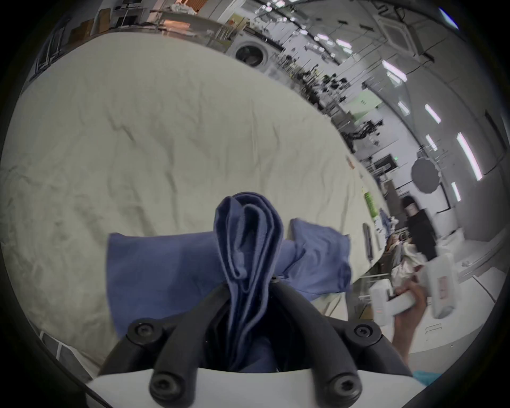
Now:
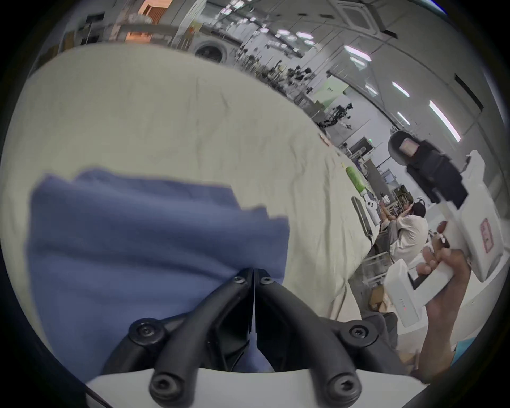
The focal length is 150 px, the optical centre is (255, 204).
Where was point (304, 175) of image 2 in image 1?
[327, 205]
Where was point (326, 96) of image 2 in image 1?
[359, 108]
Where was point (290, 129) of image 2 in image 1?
[322, 156]
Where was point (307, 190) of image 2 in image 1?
[327, 218]
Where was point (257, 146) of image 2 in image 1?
[297, 179]
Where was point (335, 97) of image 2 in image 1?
[367, 111]
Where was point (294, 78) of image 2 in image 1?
[329, 85]
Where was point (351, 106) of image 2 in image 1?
[381, 123]
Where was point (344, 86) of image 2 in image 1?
[377, 102]
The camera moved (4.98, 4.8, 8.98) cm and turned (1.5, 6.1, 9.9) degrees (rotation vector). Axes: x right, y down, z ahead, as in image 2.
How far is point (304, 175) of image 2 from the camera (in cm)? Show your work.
In image 1: (327, 205)
Lens distortion: too large to triangulate
Depth by eye ≈ 33.8 cm
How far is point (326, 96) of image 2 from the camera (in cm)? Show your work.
In image 1: (359, 108)
Lens distortion: too large to triangulate
Depth by eye ≈ 407.9 cm
